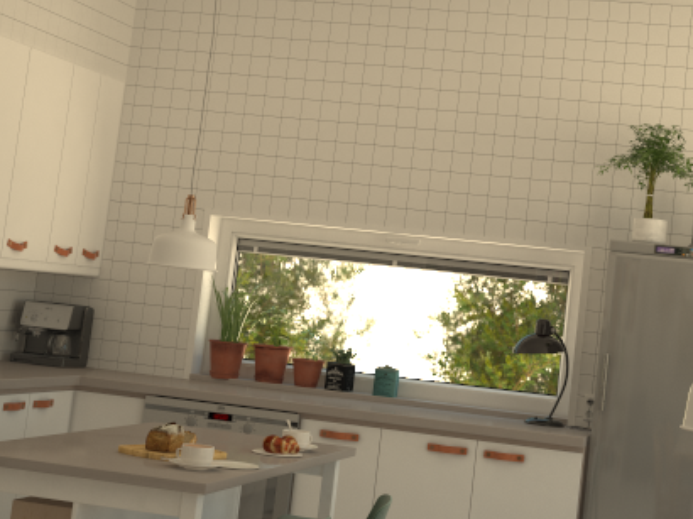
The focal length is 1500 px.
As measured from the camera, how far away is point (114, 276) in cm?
749

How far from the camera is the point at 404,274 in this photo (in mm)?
7252

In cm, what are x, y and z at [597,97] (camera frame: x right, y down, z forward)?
(116, -75, 684)

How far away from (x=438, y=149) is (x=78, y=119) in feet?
5.50

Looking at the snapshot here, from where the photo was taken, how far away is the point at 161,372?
7.39 meters

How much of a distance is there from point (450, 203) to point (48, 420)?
2.02 metres

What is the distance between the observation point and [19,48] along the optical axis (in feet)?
21.5

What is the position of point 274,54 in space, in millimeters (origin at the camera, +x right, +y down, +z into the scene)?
(-348, -996, 7319)

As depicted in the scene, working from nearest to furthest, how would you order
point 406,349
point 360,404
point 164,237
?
point 164,237, point 360,404, point 406,349

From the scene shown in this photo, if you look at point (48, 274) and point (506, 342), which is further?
point (48, 274)

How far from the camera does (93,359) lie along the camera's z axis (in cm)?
750

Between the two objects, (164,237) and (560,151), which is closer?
(164,237)

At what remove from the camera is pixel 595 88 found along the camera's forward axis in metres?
6.85

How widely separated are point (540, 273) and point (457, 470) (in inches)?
45.4

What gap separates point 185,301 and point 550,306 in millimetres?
1759

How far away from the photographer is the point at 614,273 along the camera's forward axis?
6.27 metres

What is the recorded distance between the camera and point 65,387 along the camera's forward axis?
6.84 metres

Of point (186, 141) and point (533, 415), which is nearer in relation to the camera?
point (533, 415)

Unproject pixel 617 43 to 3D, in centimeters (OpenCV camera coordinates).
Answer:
(126, -100, 683)

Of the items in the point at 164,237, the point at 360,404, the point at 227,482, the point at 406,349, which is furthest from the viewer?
the point at 406,349

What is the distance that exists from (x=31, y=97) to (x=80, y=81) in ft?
1.44

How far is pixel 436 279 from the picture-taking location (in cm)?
721

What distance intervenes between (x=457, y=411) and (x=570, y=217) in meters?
1.03
